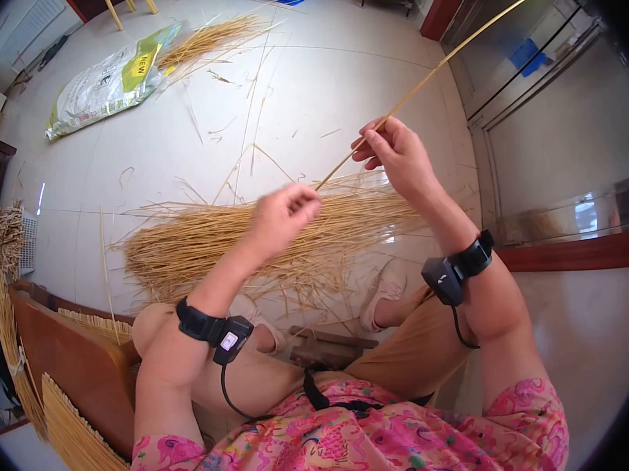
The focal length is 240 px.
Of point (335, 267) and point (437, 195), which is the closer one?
point (437, 195)

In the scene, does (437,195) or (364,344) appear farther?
(364,344)

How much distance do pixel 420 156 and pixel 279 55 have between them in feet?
2.90

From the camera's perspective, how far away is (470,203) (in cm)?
76.4

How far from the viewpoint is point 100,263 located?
611 mm

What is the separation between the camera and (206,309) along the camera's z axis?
0.26 meters

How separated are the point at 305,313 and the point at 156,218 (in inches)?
23.12

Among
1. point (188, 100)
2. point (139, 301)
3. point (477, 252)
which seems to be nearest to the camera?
point (477, 252)

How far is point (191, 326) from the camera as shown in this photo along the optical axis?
24.9 cm

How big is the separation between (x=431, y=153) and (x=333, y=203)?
449mm

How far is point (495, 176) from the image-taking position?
0.69 m

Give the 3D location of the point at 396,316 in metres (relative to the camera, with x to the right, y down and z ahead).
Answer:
(0.203, 0.199, 0.548)

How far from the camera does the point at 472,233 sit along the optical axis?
0.800 feet

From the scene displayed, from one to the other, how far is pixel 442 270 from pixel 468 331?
14.2 centimetres

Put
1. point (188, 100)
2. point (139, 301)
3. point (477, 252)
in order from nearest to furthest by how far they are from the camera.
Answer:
point (477, 252)
point (139, 301)
point (188, 100)

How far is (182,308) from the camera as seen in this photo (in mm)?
259

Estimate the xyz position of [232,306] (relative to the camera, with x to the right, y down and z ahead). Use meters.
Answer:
(-0.239, 0.212, 0.665)

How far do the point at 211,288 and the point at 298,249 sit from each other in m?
0.44

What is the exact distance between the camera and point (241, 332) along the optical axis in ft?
0.89

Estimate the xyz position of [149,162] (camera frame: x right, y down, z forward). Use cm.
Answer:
(-61.4, -27.3, 72.0)

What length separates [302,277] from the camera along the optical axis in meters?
0.71

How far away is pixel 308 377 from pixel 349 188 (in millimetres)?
549
